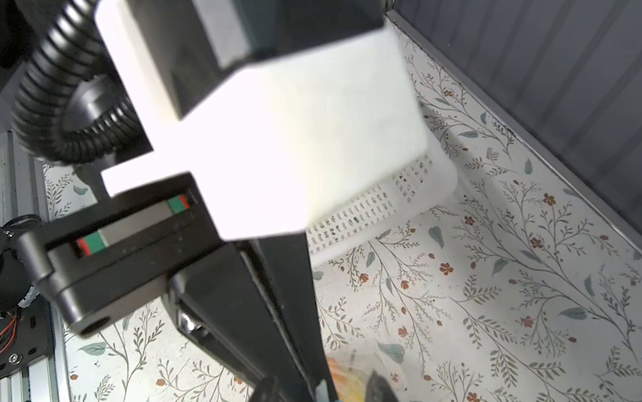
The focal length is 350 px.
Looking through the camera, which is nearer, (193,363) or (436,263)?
(193,363)

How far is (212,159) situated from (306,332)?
78mm

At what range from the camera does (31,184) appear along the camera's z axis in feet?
1.824

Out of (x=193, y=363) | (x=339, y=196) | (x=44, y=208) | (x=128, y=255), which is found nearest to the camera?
(x=339, y=196)

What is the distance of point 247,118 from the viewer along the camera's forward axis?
0.044 m

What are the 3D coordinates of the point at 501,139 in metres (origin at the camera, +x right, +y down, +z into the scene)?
(0.295, -0.095, 0.566)

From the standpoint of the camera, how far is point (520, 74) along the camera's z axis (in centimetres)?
57.0

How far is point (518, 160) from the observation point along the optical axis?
0.544 metres

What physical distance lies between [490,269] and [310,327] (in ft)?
1.353

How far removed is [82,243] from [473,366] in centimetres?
42.4

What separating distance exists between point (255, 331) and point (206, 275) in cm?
2.2

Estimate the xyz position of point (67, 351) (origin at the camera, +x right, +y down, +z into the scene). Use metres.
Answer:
(-0.308, 0.172, 0.426)

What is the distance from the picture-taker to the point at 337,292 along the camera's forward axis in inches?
17.72

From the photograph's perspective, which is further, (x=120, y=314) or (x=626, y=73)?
(x=626, y=73)

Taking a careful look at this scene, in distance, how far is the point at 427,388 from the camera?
1.285 feet

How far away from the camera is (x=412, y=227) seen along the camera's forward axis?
0.492 metres

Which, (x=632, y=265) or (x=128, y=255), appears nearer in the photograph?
(x=128, y=255)

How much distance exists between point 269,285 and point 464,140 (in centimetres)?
53.3

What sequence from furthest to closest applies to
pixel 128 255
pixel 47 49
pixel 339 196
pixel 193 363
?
pixel 193 363 → pixel 128 255 → pixel 47 49 → pixel 339 196

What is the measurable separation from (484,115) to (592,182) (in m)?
0.188

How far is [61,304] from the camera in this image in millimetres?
89

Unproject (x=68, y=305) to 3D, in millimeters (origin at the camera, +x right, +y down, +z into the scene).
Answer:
(-64, 25, 88)

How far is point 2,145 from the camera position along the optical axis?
1.970 feet
